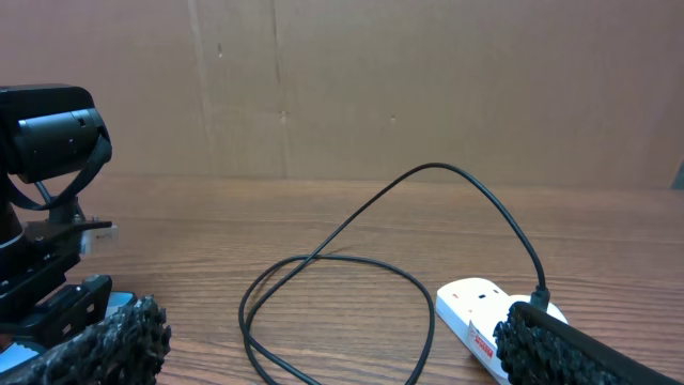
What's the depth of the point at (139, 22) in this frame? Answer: The range from the camera to the point at (139, 22) is 573 mm.
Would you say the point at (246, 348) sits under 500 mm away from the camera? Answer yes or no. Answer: yes
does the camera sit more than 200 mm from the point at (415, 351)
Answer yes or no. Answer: yes
